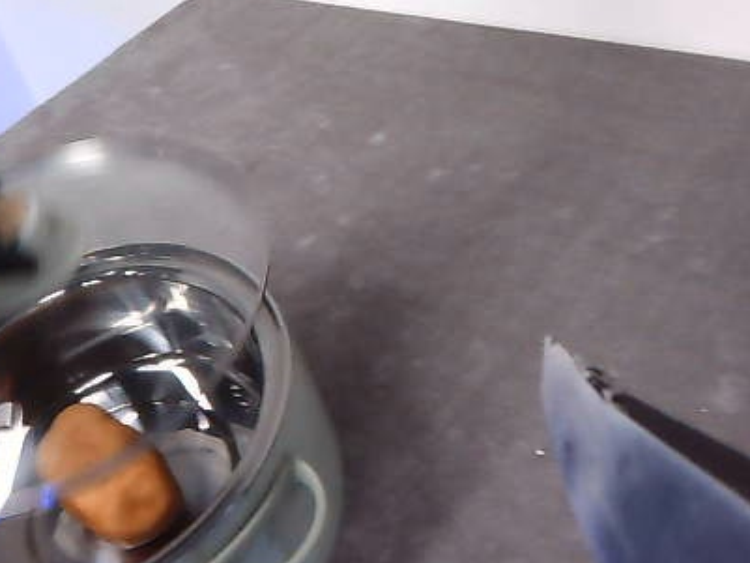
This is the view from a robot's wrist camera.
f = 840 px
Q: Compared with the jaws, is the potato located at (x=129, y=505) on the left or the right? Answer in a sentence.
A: To bring the tool in line with the potato located at (x=129, y=505), nudge it left.
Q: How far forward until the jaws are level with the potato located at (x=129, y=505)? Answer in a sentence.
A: Along where the gripper points, the separation between its tips and the potato located at (x=129, y=505) is 0.242 m.
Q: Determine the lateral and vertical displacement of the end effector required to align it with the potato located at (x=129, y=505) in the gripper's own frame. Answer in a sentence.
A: To center the potato located at (x=129, y=505) on the tool axis, the gripper moves 0.067 m to the left and 0.227 m down.
